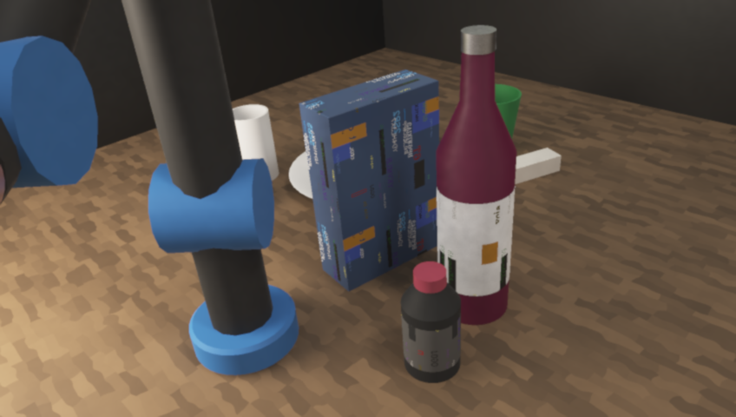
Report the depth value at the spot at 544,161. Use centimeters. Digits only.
88.0
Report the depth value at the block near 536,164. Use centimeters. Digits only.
87.6
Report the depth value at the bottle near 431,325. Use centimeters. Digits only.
52.6
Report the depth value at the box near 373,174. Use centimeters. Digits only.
64.2
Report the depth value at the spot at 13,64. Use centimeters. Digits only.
30.2
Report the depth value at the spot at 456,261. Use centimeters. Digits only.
59.3
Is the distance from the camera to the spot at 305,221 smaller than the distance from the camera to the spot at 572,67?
yep
